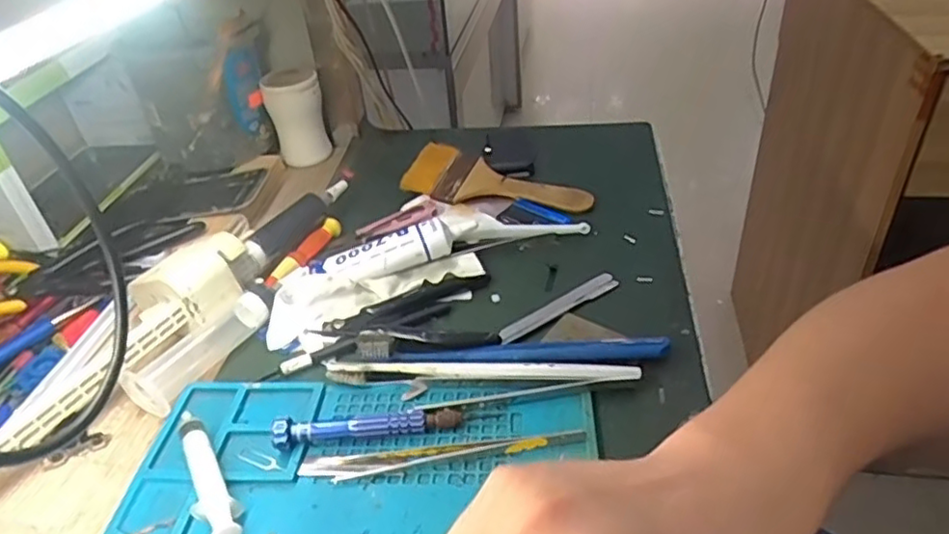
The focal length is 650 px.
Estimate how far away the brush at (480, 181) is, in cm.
55.5
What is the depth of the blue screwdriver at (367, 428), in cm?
35.8
